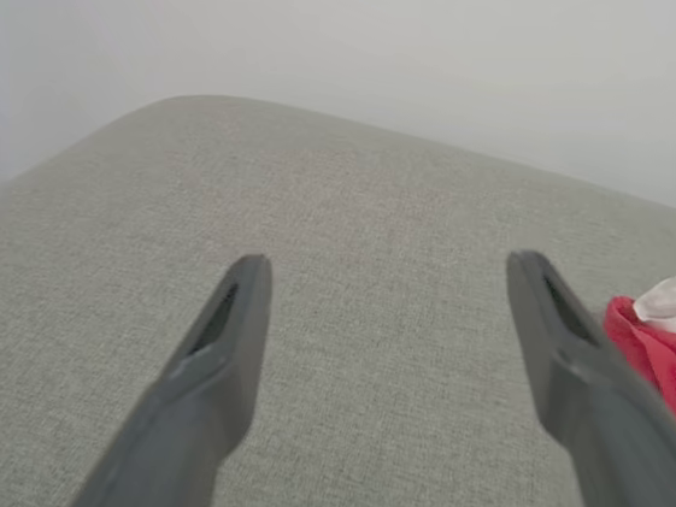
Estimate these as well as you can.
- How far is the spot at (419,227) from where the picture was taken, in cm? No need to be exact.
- roughly 38 centimetres
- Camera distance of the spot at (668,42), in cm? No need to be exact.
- roughly 54 centimetres
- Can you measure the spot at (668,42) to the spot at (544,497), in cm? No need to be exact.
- roughly 49 centimetres
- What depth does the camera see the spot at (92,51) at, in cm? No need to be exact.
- roughly 69 centimetres
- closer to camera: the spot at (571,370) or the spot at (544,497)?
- the spot at (571,370)
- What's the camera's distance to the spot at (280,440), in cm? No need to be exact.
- roughly 25 centimetres
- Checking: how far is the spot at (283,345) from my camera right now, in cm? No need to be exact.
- roughly 29 centimetres
